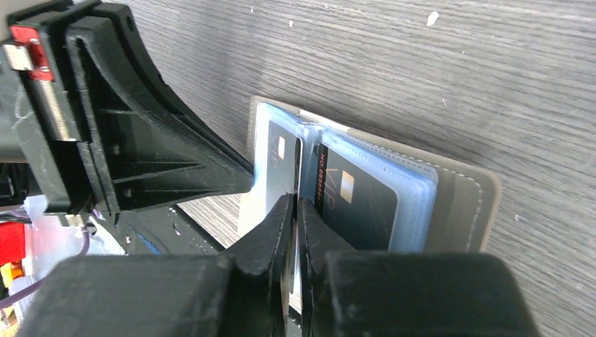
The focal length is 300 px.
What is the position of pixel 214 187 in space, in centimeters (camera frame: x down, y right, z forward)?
(1.1, -5.3, 19.0)

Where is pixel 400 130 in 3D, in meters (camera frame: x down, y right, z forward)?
(-0.019, 0.049, 0.149)

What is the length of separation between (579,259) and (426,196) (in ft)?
0.233

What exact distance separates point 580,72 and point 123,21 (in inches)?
7.69

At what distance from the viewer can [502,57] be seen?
0.121 m

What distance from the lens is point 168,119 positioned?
158 mm

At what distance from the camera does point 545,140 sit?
0.116 meters

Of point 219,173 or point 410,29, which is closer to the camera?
point 410,29

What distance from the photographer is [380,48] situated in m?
0.149

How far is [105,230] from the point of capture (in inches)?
14.87

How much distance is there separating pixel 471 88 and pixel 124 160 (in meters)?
0.177

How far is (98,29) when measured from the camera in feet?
0.403

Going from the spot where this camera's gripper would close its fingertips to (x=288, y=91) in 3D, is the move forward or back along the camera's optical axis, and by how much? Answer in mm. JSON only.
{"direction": "forward", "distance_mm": 37}

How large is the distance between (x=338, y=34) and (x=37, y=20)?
0.131 m

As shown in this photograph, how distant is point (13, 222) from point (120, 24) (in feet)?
2.286

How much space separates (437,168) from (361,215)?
34 millimetres

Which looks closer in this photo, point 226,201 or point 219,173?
point 219,173

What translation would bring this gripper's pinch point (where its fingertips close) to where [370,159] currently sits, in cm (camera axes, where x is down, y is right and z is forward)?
(-2.1, 3.0, -3.5)

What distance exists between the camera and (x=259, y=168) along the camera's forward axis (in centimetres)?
19.1

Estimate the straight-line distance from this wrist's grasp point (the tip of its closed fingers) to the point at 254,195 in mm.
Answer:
58

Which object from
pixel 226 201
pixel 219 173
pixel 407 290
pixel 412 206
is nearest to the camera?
pixel 407 290

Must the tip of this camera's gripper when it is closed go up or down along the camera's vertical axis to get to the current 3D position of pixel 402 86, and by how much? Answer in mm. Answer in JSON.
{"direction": "up", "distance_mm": 57}

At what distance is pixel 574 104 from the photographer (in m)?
0.110

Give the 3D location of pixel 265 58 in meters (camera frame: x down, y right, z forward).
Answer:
(-0.071, -0.022, 0.194)

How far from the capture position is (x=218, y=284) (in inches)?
1.50

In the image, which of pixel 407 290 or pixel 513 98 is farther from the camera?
pixel 513 98

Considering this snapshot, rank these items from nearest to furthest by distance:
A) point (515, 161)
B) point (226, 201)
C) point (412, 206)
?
point (412, 206) → point (515, 161) → point (226, 201)
